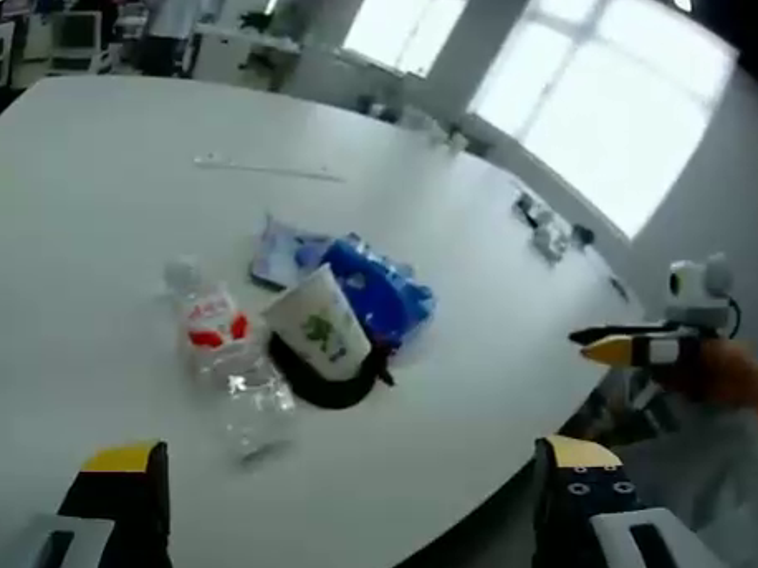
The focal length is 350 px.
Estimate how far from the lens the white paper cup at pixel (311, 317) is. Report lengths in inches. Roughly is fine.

11 inches.

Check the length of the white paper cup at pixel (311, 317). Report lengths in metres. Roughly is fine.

0.09 metres.

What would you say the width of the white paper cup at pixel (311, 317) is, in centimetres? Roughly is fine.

6 centimetres.

